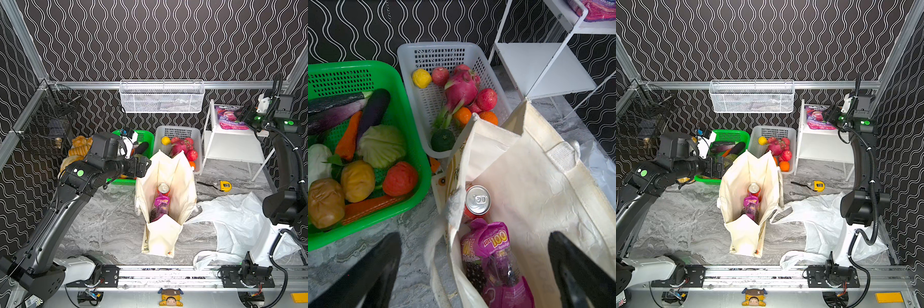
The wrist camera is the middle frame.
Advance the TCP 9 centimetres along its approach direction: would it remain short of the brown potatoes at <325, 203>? Yes
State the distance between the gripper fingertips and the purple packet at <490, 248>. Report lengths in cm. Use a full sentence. The Euclidean distance from the gripper fingertips to the purple packet at <490, 248> is 24.1 centimetres.
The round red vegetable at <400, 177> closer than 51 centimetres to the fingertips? Yes
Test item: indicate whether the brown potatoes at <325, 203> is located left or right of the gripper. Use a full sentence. Compared with the jaws, the brown potatoes at <325, 203> is off to the left.
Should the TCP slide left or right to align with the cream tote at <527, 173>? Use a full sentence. To bring the tool in line with the cream tote at <527, 173>, nudge it right.
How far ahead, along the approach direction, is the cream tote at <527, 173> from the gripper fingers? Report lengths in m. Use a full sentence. The forward distance from the fingertips along the gripper's axis to the cream tote at <527, 173> is 0.187 metres.
